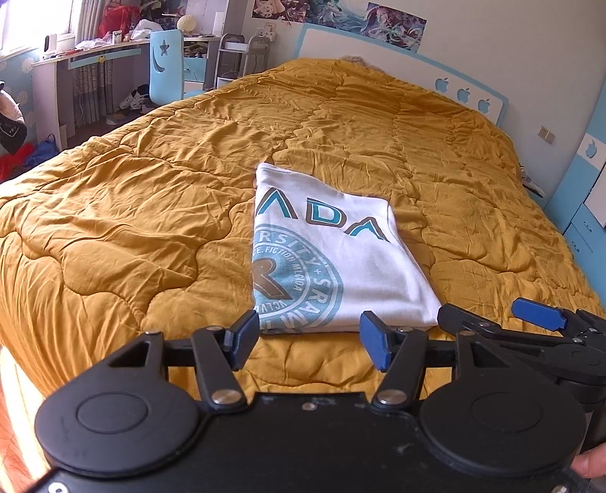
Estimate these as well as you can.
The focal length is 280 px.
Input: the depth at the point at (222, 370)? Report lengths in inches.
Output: About 2.7 in.
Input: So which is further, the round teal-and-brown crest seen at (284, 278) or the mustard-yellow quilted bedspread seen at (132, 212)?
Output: The mustard-yellow quilted bedspread.
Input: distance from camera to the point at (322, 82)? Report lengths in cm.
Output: About 133.9 cm.
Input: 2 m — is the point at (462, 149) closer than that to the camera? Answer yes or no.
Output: Yes.
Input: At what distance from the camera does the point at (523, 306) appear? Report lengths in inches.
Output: About 7.5 in.
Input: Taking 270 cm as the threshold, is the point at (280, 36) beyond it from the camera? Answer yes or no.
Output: No.
